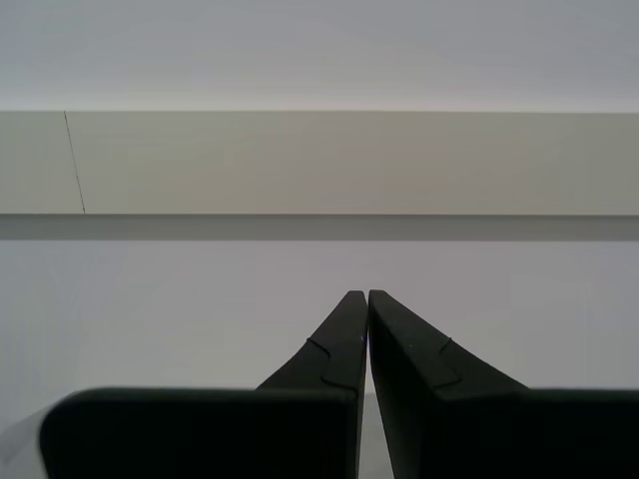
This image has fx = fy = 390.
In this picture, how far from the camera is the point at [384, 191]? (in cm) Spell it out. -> forty-four centimetres
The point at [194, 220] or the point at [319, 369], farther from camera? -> the point at [194, 220]
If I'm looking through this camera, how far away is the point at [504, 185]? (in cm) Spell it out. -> forty-four centimetres
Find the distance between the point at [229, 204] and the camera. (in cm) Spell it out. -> forty-five centimetres
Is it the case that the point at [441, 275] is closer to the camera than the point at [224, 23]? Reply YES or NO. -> NO
